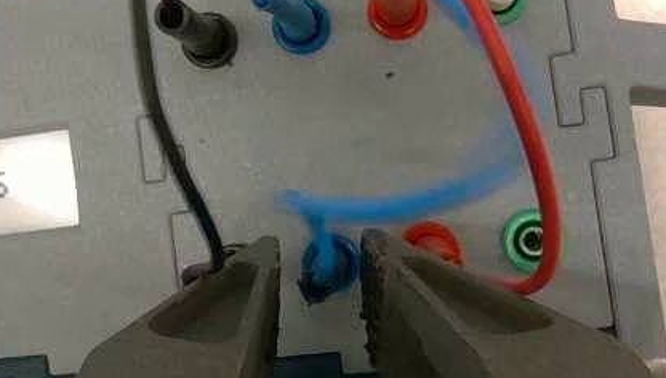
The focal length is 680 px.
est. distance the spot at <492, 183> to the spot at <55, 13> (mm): 117
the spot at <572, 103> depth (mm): 157
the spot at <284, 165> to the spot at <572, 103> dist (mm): 68
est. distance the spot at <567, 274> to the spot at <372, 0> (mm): 77
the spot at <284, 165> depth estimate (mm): 165
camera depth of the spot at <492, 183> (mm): 160
